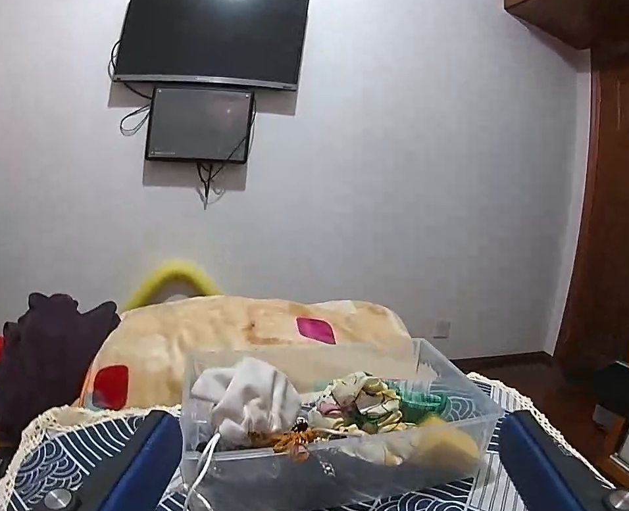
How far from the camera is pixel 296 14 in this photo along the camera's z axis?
1.424 meters

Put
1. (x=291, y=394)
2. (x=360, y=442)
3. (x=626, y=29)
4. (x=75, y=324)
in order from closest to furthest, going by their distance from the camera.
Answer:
(x=360, y=442) < (x=291, y=394) < (x=75, y=324) < (x=626, y=29)

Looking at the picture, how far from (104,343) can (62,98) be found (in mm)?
1159

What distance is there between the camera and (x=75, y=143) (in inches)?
53.18

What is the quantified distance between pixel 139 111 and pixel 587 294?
2.399m

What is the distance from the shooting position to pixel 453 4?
1.650 meters

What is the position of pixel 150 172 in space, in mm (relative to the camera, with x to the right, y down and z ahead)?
(-633, -332, 1461)

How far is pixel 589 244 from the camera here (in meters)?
1.931

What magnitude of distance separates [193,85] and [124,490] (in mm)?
1551

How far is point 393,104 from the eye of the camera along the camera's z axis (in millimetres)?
1669

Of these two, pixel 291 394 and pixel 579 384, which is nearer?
pixel 291 394

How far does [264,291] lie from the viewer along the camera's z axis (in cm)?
167.3

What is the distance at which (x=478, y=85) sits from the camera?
176.2cm

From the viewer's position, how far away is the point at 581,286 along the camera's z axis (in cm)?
196.3

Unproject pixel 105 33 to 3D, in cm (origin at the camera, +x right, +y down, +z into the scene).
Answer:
(-84.0, -90.9, 129.0)

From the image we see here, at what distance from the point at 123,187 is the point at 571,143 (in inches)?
92.63

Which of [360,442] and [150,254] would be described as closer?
[360,442]

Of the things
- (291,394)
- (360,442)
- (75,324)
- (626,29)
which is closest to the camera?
(360,442)

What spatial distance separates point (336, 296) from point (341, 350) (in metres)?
1.358

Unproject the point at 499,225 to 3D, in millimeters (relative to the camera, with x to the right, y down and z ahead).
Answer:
(951, -172, 1940)

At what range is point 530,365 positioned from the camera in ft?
6.952

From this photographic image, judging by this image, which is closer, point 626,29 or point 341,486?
point 341,486

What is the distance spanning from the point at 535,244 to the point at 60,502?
2.361 meters
